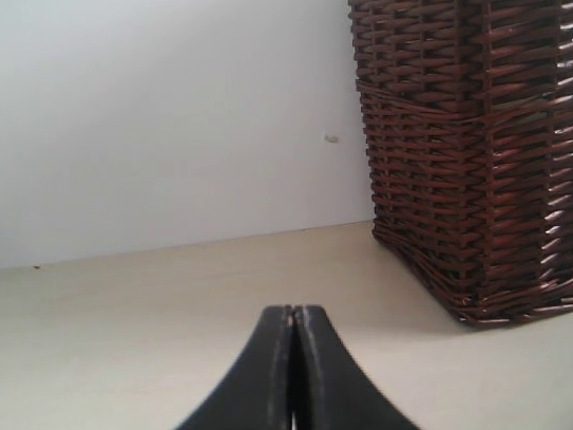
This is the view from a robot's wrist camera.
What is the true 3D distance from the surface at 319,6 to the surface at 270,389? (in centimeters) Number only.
59.8
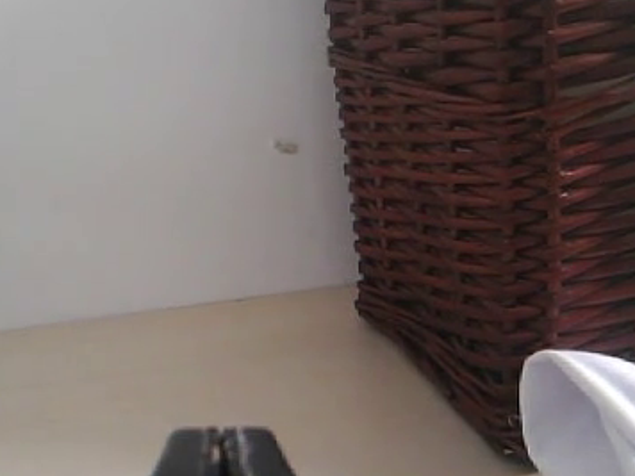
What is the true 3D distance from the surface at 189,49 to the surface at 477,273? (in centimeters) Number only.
28.6
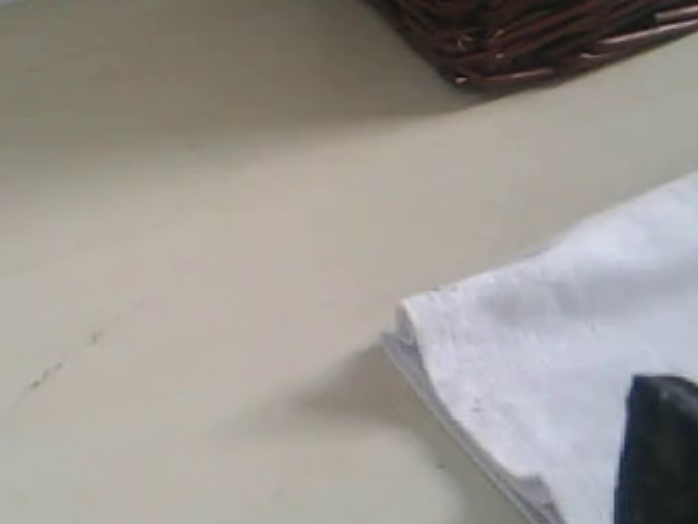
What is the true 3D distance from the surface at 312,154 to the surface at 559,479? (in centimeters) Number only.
19.9
